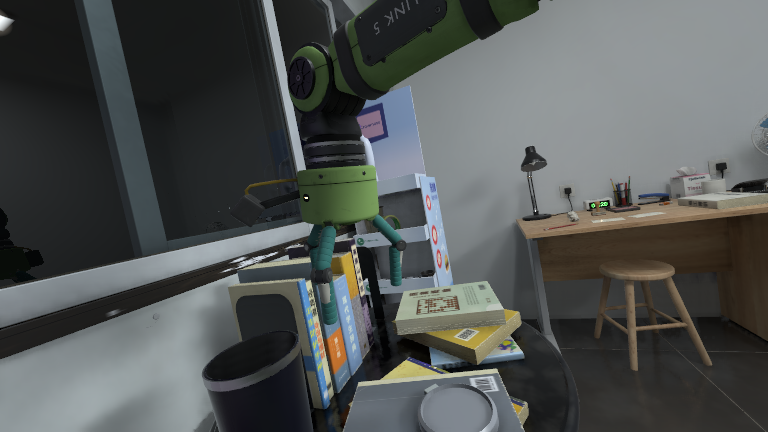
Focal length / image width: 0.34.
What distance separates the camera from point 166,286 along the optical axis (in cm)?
51.9

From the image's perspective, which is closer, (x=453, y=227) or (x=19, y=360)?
(x=19, y=360)

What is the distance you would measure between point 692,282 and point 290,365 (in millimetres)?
2383

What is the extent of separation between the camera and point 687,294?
5.513 feet

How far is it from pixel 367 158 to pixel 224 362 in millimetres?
816

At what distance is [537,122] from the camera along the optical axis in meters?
1.852

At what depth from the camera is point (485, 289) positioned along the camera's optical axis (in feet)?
2.202

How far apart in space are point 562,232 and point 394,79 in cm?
141.3

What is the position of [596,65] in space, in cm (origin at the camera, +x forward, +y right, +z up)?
(170.7, 129.5, 91.7)

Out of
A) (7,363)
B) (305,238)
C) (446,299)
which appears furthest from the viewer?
(305,238)

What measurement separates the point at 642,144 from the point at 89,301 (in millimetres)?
2418

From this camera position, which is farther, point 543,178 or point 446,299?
point 543,178

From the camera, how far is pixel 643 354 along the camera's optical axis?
1449mm

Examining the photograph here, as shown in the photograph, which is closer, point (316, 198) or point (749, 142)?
point (316, 198)

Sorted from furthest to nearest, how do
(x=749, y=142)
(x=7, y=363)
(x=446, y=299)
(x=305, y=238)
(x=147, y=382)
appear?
1. (x=749, y=142)
2. (x=305, y=238)
3. (x=446, y=299)
4. (x=147, y=382)
5. (x=7, y=363)

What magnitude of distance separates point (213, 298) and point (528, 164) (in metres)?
1.693

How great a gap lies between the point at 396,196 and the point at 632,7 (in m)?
1.829

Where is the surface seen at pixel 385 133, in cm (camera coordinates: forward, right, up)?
(117.5, 0.6, 34.6)

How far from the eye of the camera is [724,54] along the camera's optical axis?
1.507 m

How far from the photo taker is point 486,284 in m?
0.703

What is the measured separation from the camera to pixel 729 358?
1319 mm

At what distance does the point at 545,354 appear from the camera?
0.506 meters

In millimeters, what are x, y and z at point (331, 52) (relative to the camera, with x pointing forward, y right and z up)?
(243, -46, 142)
